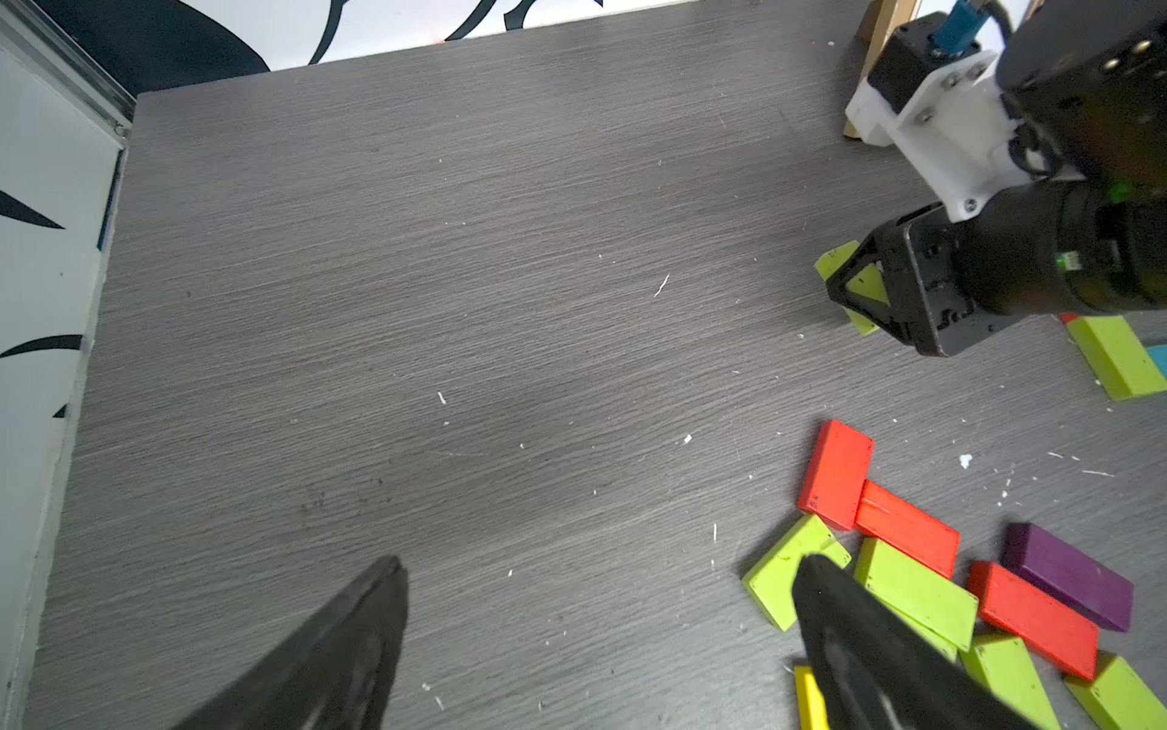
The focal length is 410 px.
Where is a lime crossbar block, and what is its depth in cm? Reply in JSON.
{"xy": [901, 581], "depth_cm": 23.9}
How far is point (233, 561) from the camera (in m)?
0.25
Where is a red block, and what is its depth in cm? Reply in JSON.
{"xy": [1018, 609], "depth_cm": 23.5}
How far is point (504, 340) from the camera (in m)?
0.31
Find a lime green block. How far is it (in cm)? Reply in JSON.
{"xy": [767, 581], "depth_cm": 23.7}
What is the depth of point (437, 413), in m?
0.29
